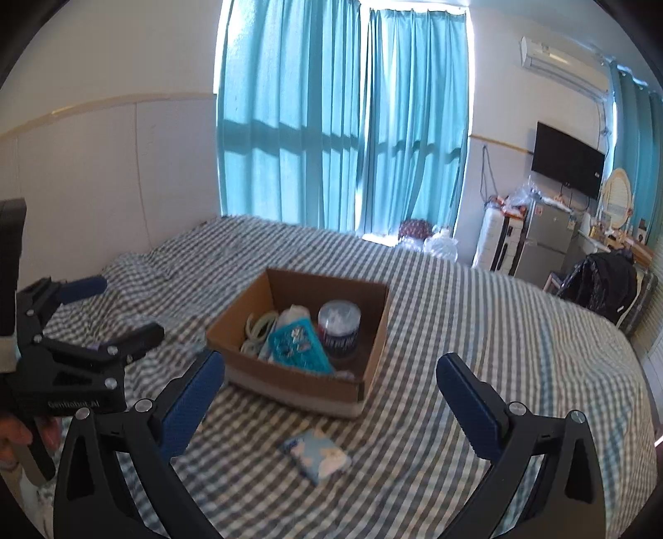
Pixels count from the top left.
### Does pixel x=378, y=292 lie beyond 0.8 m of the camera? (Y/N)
N

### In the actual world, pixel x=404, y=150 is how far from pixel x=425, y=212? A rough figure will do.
about 0.6 m

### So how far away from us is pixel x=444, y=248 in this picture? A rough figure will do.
about 1.5 m

